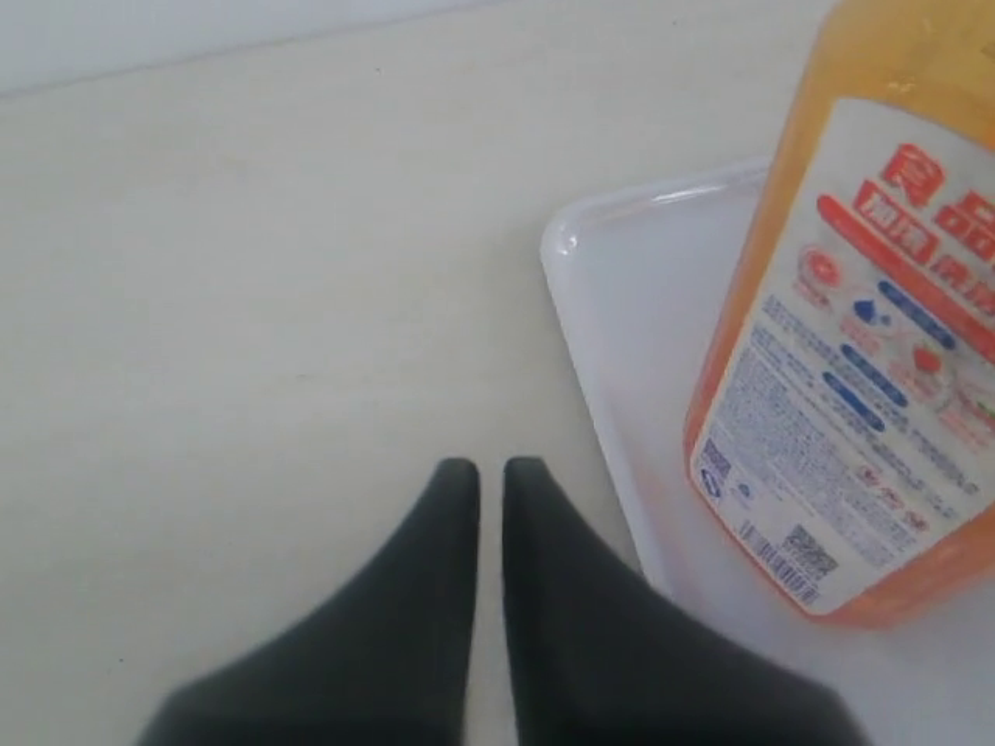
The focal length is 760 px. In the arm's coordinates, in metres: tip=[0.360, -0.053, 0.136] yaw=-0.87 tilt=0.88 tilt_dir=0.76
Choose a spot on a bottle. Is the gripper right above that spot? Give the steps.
Bottle: pixel (841, 423)
Where the gripper would land: (534, 672)
Error right in the image ≈ 0.075 m
Error up in the image ≈ 0.040 m
Image right, in the arm's axes = (cos(yaw), sin(yaw)) = (cos(-0.87), sin(-0.87)) = (0.645, -0.764)
Image up, in the arm's axes = (-sin(yaw), cos(yaw)) = (0.764, 0.645)
Move = error right × image right + error up × image up = 0.075 × (0.645, -0.764) + 0.040 × (0.764, 0.645) = (0.079, -0.032) m
Goal = tip + move = (0.360, -0.053) + (0.079, -0.032) = (0.439, -0.085) m
Length of the move = √(0.079² + (-0.032)²) = 0.085 m
Lined up (within 0.02 m)? 0.085 ≥ 0.02, so no
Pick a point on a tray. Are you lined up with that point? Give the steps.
Tray: pixel (638, 260)
Where the gripper would land: (534, 672)
Error right in the image ≈ 0.051 m
Error up in the image ≈ 0.174 m
Image right, in the arm's axes = (cos(yaw), sin(yaw)) = (cos(-0.87), sin(-0.87)) = (0.645, -0.764)
Image up, in the arm's axes = (-sin(yaw), cos(yaw)) = (0.764, 0.645)
Move = error right × image right + error up × image up = 0.051 × (0.645, -0.764) + 0.174 × (0.764, 0.645) = (0.166, 0.073) m
Goal = tip + move = (0.360, -0.053) + (0.166, 0.073) = (0.526, 0.020) m
Length of the move = √(0.166² + 0.073²) = 0.181 m
Lined up (within 0.02 m)? 0.181 ≥ 0.02, so no
